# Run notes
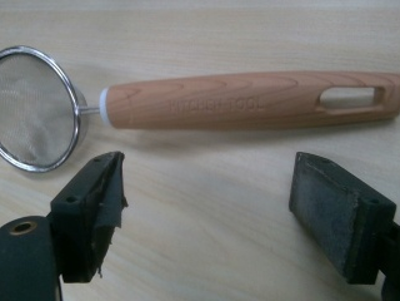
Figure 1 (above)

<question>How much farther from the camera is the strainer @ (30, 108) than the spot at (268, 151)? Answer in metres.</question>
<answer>0.055 meters</answer>
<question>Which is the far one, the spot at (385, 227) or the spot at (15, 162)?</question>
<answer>The spot at (15, 162)</answer>
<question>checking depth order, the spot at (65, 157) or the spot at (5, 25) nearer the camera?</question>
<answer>The spot at (65, 157)</answer>
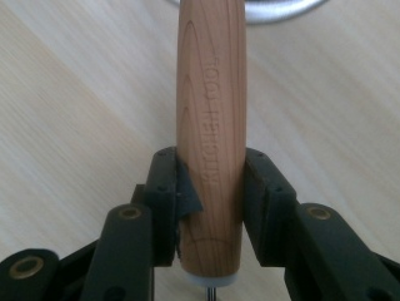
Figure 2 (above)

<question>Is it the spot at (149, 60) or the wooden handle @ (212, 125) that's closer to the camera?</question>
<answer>The wooden handle @ (212, 125)</answer>
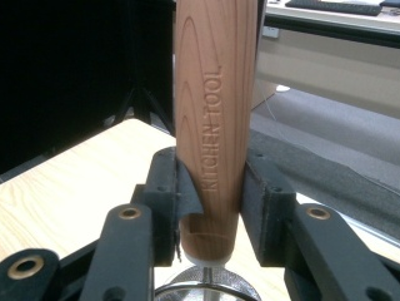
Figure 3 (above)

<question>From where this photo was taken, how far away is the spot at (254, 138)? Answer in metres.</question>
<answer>1.797 meters</answer>
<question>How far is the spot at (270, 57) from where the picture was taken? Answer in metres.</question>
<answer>1.583 meters</answer>
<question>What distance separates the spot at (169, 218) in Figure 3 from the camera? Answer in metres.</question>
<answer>0.076 meters</answer>
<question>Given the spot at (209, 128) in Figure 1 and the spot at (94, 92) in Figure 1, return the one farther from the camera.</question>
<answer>The spot at (94, 92) in Figure 1</answer>
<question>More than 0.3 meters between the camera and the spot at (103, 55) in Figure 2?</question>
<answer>No</answer>
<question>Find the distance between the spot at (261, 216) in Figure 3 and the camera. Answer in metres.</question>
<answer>0.078 meters</answer>
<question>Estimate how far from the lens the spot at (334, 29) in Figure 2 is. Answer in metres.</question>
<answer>0.161 meters</answer>
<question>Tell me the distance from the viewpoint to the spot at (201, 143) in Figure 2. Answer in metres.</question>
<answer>0.088 meters</answer>
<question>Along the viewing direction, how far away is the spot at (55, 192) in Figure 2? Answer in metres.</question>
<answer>0.138 meters</answer>
